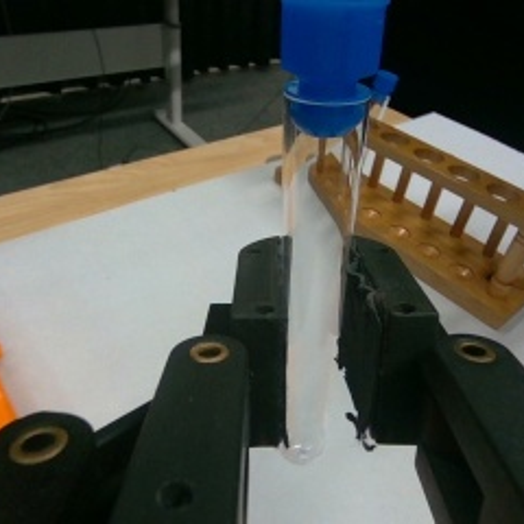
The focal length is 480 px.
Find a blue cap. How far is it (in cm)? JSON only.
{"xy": [330, 27], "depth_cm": 5.6}
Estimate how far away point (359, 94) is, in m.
0.062
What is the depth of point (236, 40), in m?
2.424
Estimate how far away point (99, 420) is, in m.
0.253
